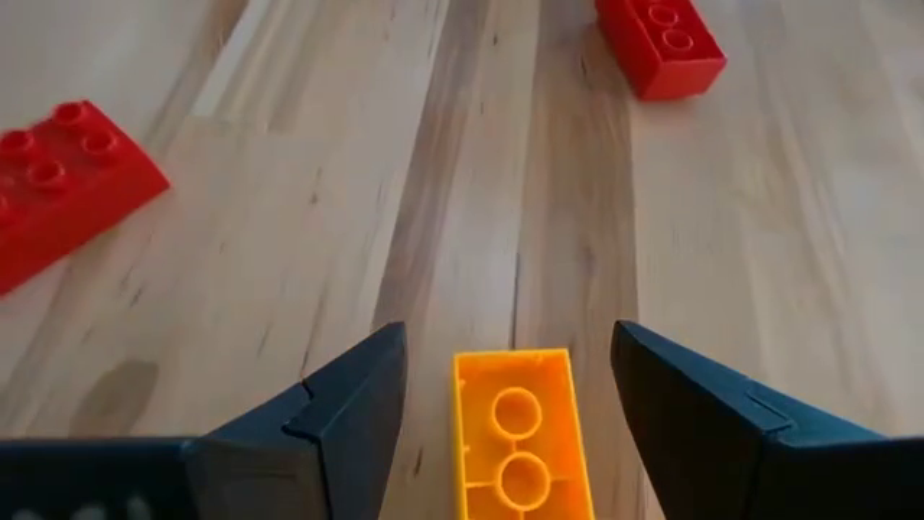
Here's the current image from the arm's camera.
> how do i move the hand so it points straight at the orange block at column 521, row 468, left/right and up/down
Options: right: 0.1 in, down: 1.3 in | right: 0.1 in, up: 1.3 in
right: 0.1 in, down: 1.3 in
> how do i move the hand so it points straight at the red block at column 78, row 174, left/right and up/down
Options: left: 5.1 in, up: 1.2 in | right: 5.1 in, down: 1.2 in | right: 5.1 in, up: 1.2 in | left: 5.1 in, down: 1.2 in
left: 5.1 in, up: 1.2 in
> How far in the gripper's pointing direction does the red block at column 78, row 174 lie beyond the fingertips?
Options: 3.6 in | 1.7 in
1.7 in
> Find the depth of the orange block at column 521, row 468.
Options: 8.2 in | 4.6 in | 2.5 in
4.6 in
